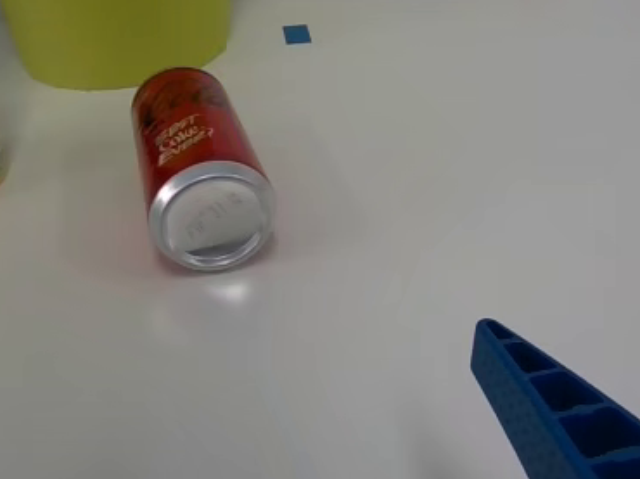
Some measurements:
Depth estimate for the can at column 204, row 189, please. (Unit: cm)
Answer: roughly 26.3 cm
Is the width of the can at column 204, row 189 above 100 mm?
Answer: nope
